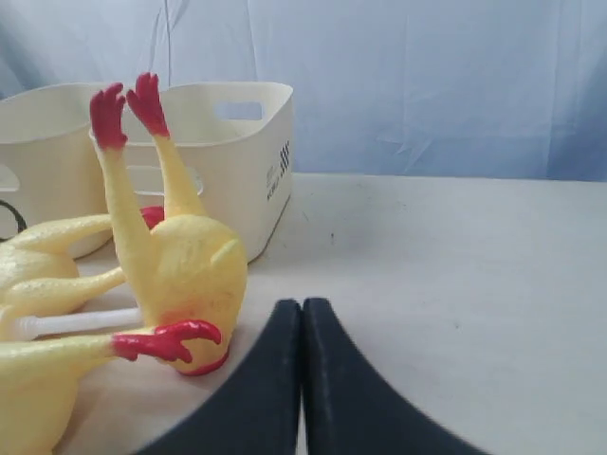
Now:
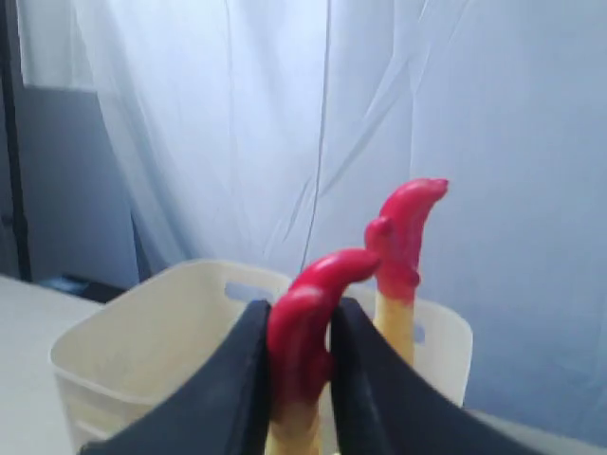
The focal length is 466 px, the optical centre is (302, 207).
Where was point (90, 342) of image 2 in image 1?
out of view
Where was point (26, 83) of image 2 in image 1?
out of view
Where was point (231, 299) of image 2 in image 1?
hidden
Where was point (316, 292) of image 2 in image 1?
moved
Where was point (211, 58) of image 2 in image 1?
out of view
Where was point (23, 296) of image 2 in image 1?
out of view
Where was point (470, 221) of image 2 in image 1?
[302, 31]
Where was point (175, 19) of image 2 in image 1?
out of view
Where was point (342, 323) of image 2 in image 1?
on the gripper
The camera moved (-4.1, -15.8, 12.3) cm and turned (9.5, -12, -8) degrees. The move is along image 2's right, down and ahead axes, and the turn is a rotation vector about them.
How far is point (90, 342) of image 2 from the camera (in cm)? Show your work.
Match in image 1: out of view, so can't triangulate
Estimated depth: about 49.2 cm
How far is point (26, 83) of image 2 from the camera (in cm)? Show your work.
Match in image 1: out of view, so can't triangulate
Estimated depth: about 98.7 cm
